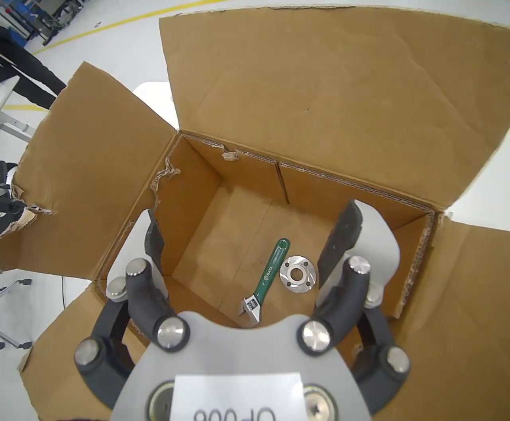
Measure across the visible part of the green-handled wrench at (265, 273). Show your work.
Real size ≈ 13.1 cm
Edges: (249, 316), (279, 240)
Apparent size = √((279 - 249)² + (316 - 240)²) = 82 px
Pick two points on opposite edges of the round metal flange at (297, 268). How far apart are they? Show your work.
Real size ≈ 5.6 cm
Edges: (297, 255), (297, 293)
Apparent size = 293 - 255 = 38 px
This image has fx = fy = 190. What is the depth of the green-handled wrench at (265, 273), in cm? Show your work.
Depth = focal length × real size / apparent size = 190 × 13.1 / 82 = 30.4 cm
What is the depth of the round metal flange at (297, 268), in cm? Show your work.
Depth = focal length × real size / apparent size = 190 × 5.6 / 38 = 28.0 cm
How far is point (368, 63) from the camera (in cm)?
12.4
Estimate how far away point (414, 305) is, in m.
0.125
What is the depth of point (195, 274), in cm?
36.5
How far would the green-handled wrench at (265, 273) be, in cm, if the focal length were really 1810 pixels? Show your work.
Depth = focal length × real size / apparent size = 1810 × 13.1 / 82 = 289.2 cm
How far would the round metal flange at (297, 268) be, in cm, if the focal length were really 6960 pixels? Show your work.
Depth = focal length × real size / apparent size = 6960 × 5.6 / 38 = 1025.7 cm
